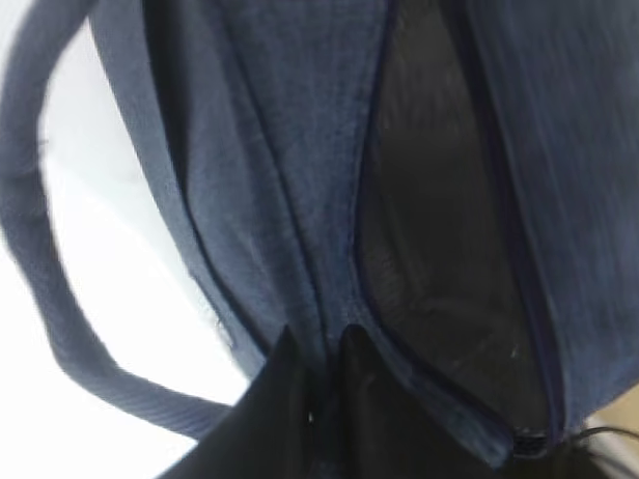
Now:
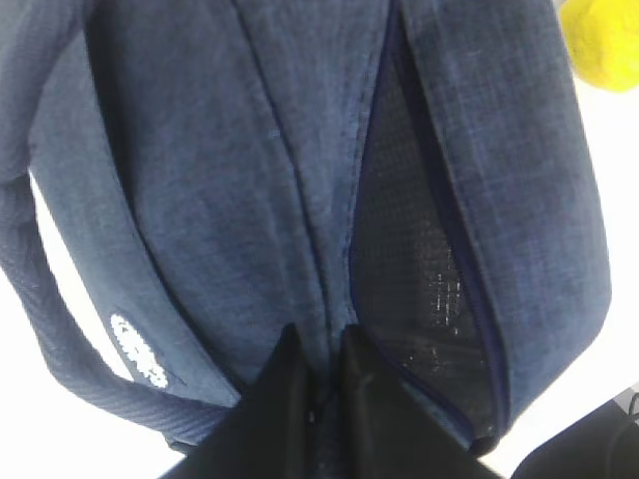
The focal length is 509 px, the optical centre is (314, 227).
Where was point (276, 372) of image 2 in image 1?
on the gripper
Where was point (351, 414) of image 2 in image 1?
on the gripper
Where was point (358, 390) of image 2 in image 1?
on the gripper
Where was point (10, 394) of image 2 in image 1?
out of view
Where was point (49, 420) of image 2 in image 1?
out of view
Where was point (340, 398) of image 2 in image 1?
on the gripper
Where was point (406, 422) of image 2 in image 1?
on the gripper
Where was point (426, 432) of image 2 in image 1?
on the gripper
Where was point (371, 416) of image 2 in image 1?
on the gripper
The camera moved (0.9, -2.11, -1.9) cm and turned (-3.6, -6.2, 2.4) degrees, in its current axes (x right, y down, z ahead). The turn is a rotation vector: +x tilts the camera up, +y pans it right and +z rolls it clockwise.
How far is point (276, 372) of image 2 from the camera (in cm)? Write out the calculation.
Same point in image 1: it moves with the camera, so can't triangulate
Depth by eye: about 9.3 cm
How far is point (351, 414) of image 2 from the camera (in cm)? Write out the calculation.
Same point in image 1: it moves with the camera, so can't triangulate
Depth by eye: about 8.4 cm
